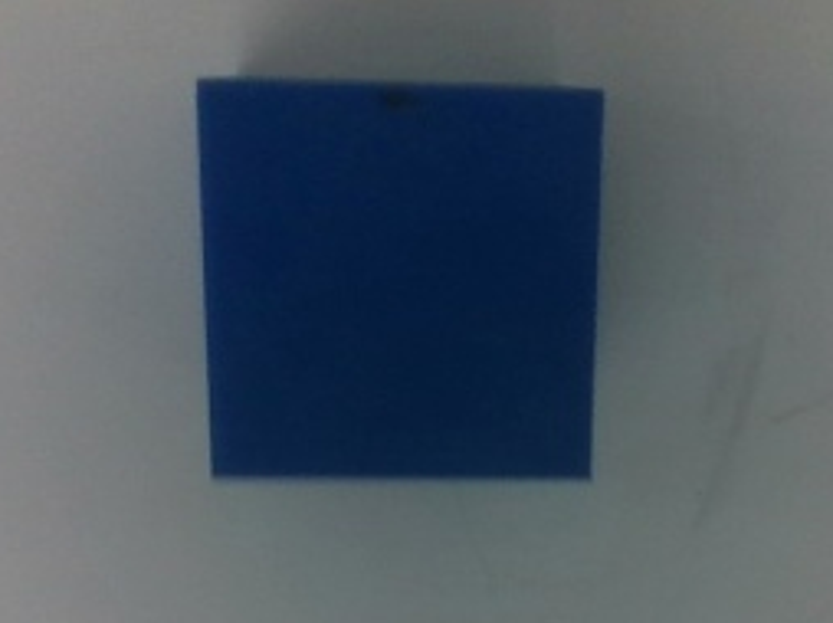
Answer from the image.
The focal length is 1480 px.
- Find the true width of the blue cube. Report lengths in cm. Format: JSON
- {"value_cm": 5.3}
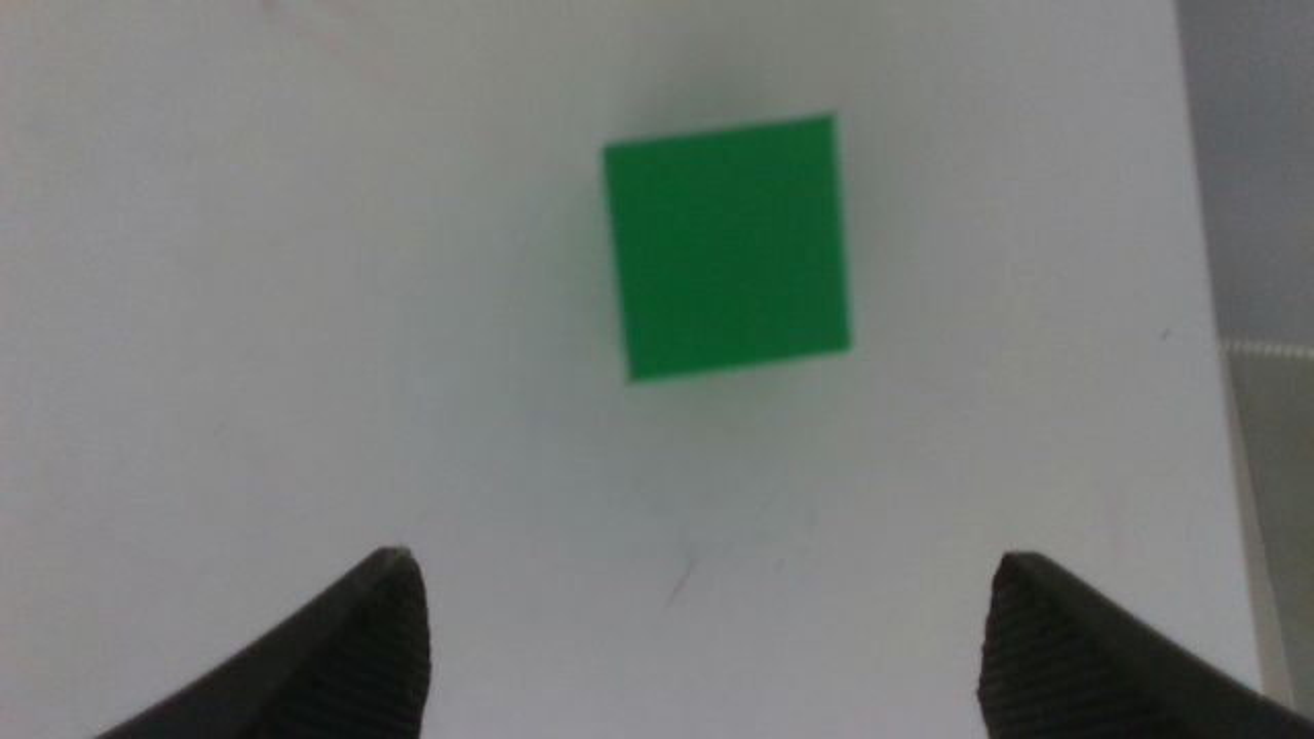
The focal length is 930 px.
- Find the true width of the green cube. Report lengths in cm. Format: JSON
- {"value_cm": 5.3}
